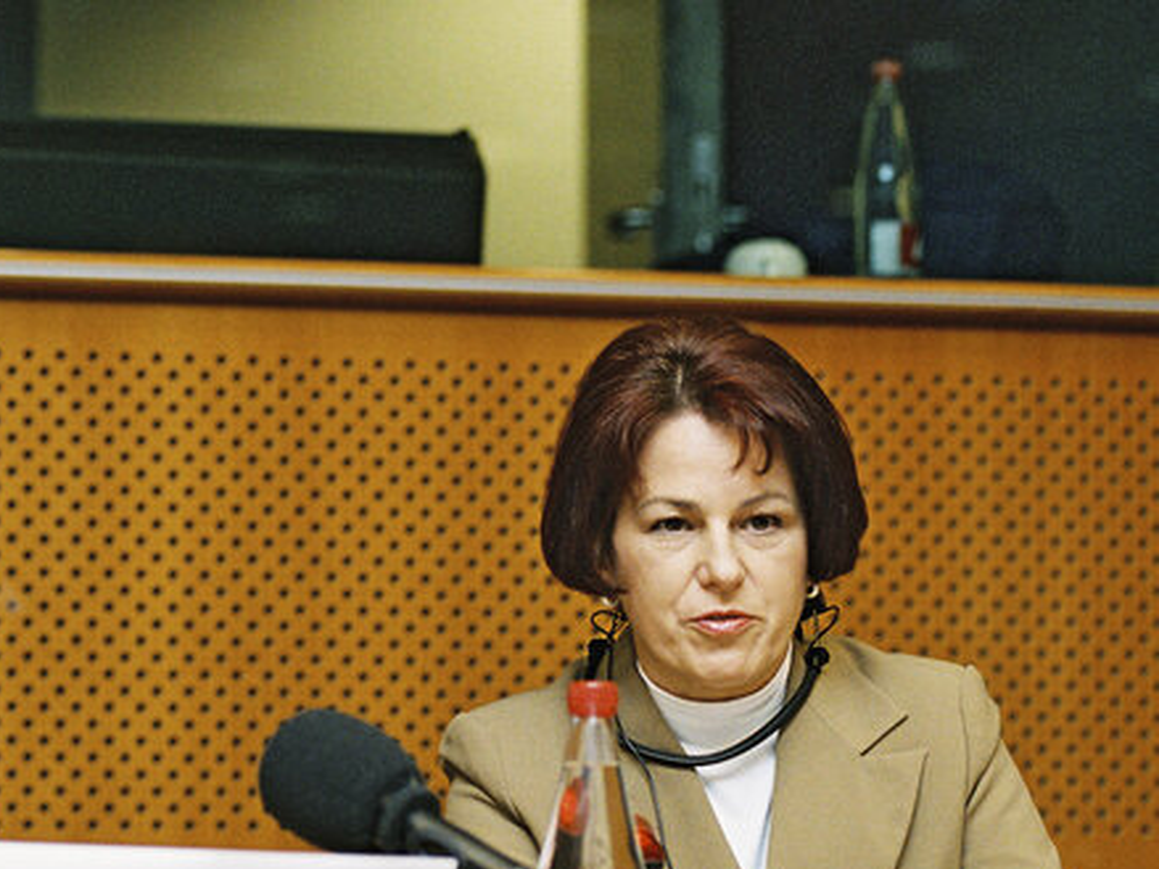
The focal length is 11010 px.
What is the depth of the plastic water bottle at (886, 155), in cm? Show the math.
Edge pixels: (880, 59), (888, 279)
True span ≈ 16.7 cm
Apparent span = sqrt((888 - 880)^2 + (279 - 59)^2) = 220 px
Distance from the camera = focal length * true span / apparent span = 11010 * 16.7 / 220 = 835.8 cm
